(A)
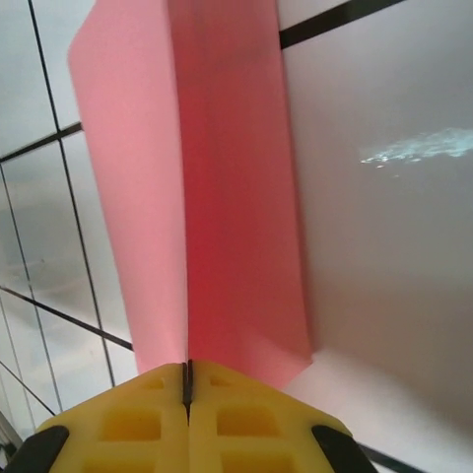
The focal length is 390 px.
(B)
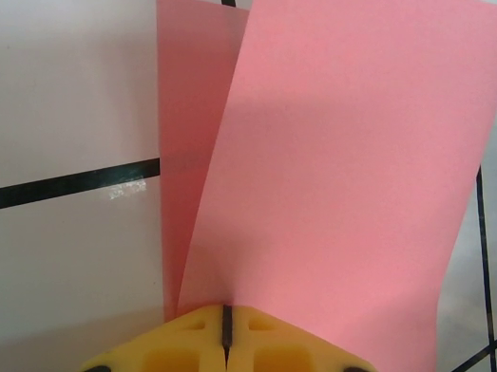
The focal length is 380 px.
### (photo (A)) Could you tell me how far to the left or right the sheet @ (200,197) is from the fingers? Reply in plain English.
4 mm right to line up with the sheet @ (200,197).

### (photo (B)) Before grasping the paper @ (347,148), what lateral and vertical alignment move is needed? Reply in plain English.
The offset is 32 mm right and 38 mm up.

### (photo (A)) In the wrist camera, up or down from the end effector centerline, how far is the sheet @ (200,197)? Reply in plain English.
34 mm up.

